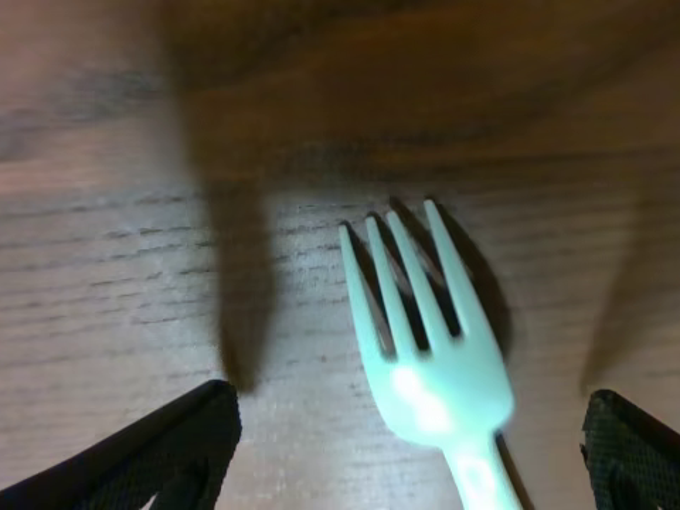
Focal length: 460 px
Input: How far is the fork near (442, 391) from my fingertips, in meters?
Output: 0.015
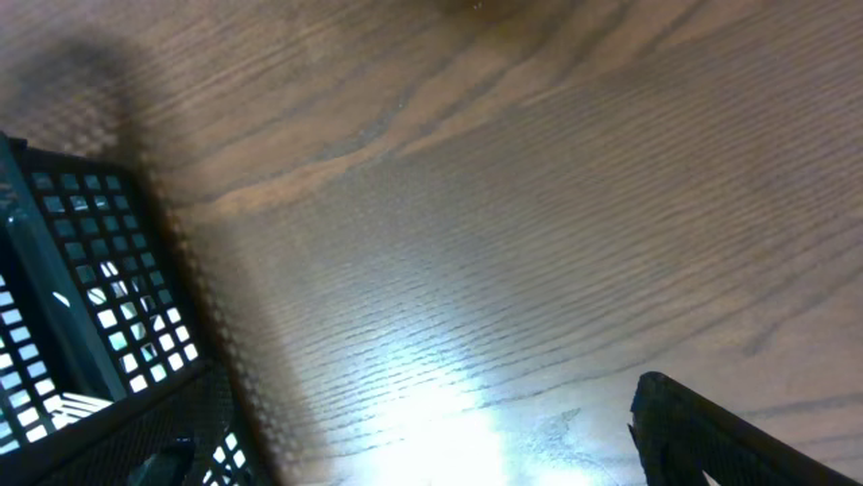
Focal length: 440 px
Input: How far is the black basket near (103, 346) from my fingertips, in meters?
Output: 0.186
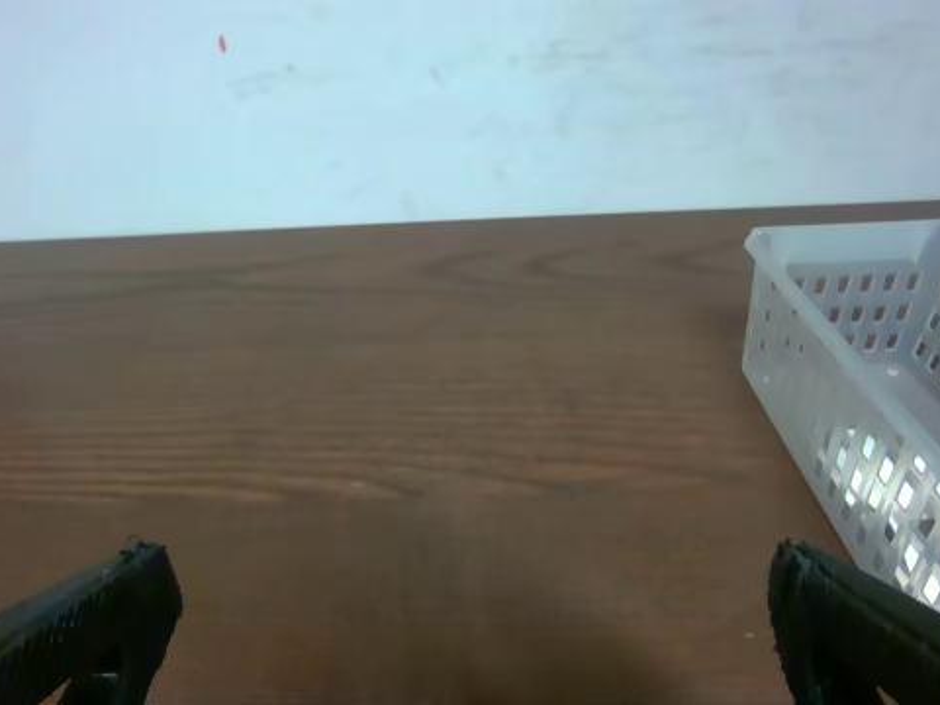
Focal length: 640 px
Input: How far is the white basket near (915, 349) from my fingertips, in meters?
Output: 0.404
